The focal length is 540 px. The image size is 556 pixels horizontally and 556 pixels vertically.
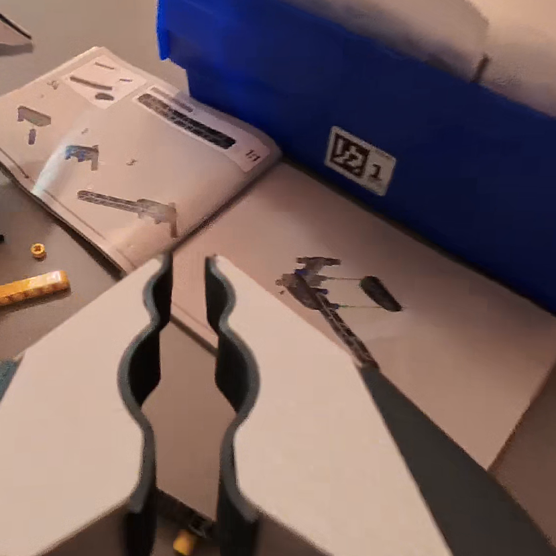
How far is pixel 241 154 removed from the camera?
32.8 cm

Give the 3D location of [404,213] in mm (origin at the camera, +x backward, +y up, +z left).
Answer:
(-321, 34, -66)

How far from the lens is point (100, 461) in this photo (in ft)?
0.235

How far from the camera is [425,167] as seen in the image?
288 mm

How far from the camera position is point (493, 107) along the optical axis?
0.790 ft

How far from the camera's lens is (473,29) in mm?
220

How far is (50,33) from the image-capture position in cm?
41.1

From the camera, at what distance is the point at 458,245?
1.026 ft

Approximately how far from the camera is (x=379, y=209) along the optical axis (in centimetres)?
33.2

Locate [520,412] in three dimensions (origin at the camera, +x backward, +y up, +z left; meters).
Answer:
(-0.267, -0.063, -0.107)

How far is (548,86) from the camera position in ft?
0.742
